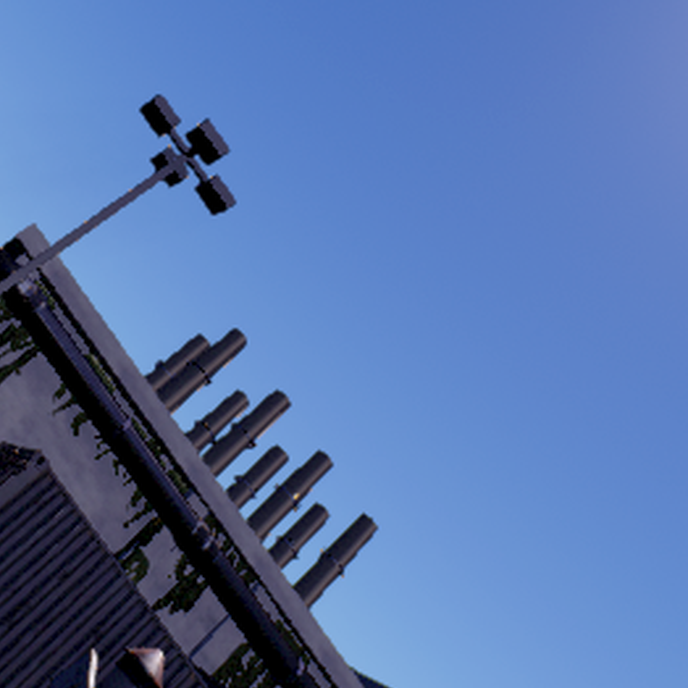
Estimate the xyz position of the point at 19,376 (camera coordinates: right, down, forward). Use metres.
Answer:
(-10.89, 1.12, 26.90)

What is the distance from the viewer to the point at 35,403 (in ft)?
89.2

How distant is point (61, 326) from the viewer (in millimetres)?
26341

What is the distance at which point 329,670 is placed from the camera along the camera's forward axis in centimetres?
3164

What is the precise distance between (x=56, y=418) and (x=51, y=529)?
18368 mm

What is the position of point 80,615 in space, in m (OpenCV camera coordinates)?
(-3.29, 3.23, 10.40)

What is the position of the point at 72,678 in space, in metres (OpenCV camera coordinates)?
(-0.76, 0.89, 2.35)

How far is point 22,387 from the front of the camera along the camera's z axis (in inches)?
1061

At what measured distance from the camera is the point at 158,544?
28.9 metres

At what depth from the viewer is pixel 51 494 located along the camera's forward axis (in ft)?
33.6

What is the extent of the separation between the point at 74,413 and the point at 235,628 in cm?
906

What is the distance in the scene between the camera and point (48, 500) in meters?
10.2

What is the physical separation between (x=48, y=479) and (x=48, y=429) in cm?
1827

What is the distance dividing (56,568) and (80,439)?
60.8 ft

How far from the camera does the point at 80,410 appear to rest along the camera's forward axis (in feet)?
91.9

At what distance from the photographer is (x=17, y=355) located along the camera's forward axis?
26862 mm
